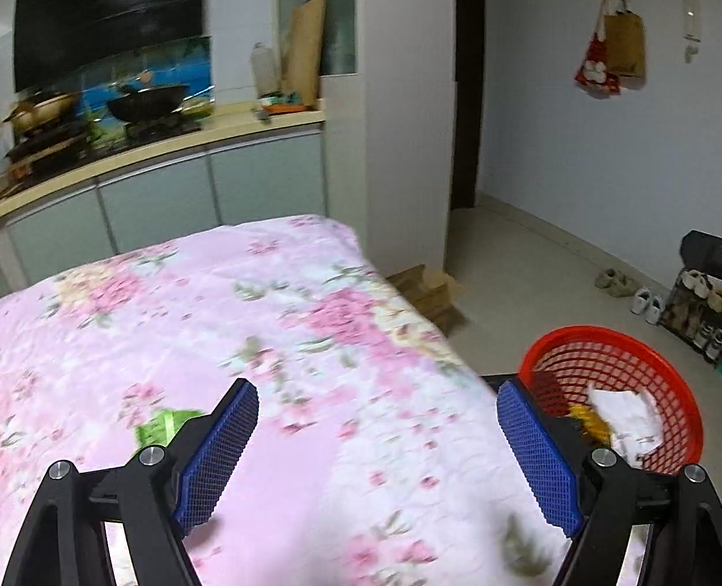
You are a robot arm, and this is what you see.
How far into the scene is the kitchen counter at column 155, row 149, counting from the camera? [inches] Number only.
33.6
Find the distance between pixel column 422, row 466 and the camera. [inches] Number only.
7.9
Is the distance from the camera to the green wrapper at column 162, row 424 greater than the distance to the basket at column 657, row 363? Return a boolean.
False
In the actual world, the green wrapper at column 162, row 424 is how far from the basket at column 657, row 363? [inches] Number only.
17.8
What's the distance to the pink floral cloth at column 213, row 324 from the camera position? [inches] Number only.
12.7
